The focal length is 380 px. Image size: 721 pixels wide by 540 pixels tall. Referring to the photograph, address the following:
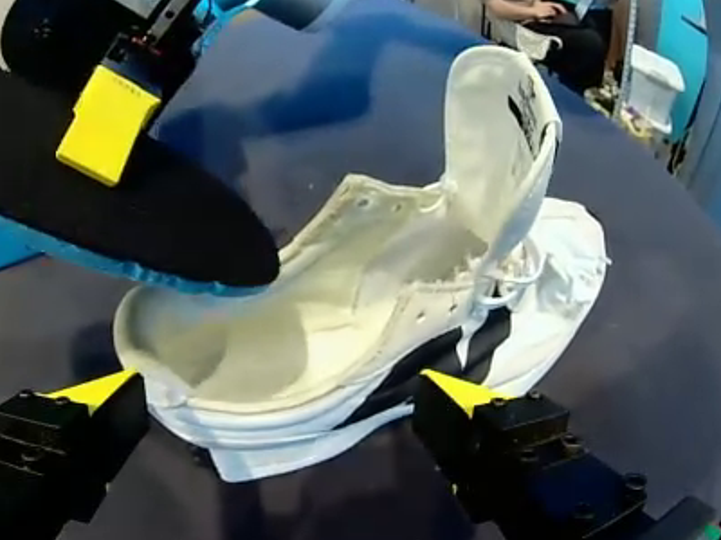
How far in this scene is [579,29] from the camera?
4.450 ft

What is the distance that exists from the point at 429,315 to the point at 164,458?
0.599ft

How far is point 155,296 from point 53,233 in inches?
3.20

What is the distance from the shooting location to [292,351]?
0.611 feet

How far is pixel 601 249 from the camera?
208mm

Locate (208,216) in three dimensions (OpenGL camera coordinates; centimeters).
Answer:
(-4.9, 1.7, -11.5)

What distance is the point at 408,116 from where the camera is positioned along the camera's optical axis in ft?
1.323

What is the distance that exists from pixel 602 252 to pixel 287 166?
0.947 ft

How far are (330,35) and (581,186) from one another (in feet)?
1.701

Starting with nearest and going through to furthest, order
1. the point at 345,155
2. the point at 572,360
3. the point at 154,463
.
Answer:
the point at 154,463, the point at 572,360, the point at 345,155

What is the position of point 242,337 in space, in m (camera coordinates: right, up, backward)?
(-0.054, -0.032, -0.171)

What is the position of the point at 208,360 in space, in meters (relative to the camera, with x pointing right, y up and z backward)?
(-0.064, -0.041, -0.153)

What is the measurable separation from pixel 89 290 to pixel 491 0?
1942 mm

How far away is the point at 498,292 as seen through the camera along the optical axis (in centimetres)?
16.8

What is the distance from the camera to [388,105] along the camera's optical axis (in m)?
0.419

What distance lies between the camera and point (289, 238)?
11.82 inches

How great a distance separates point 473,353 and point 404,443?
72 mm

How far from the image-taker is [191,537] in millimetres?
163

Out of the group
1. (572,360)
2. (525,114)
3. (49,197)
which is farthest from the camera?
(572,360)

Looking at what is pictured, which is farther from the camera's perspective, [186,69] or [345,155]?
[345,155]

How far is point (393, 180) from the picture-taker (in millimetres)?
337

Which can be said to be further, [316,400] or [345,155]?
[345,155]

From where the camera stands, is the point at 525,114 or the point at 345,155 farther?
the point at 345,155
